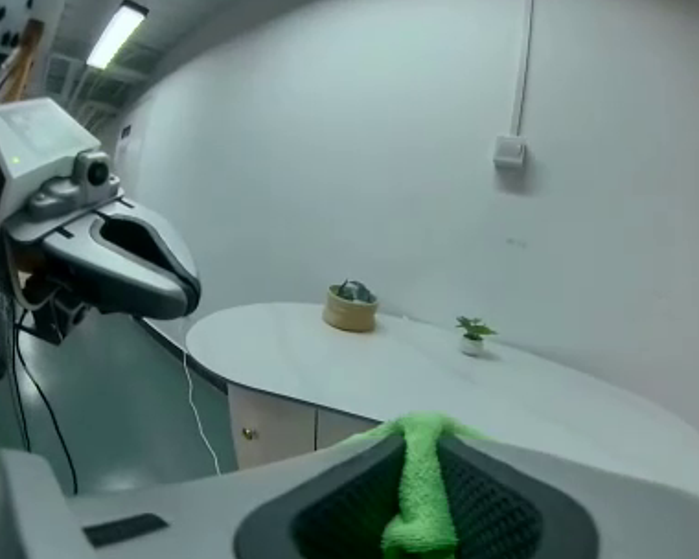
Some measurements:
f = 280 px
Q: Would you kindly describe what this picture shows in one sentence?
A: A gripper holds a bright green cloth in front of a white rounded counter with a tan basket and a little plant on it, while another robotic gripper is visible at the left.
Q: Along the camera's viewing axis, how much farther is the point at (x=578, y=70) than the point at (x=624, y=429)? A rough figure will do.
A: The gap is 26 cm.
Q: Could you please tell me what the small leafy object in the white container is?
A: It is a small potted plant.
Q: Which is closest to the camera between the table at (x=532, y=390) and the point at (x=429, y=219)?
A: The table at (x=532, y=390) is closer to the camera.
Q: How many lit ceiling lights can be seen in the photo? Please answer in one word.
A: One
Q: From this vantage point, how far off is the point at (x=359, y=234)? A rough figure will do.
A: Around 102 cm.
